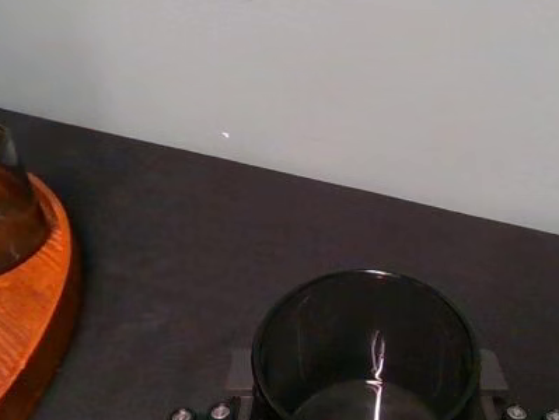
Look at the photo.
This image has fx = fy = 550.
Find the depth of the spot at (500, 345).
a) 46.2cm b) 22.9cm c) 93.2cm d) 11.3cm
b
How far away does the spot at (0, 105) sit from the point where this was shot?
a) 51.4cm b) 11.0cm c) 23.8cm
a
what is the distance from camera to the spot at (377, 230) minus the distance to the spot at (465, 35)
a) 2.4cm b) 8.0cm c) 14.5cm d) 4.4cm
d
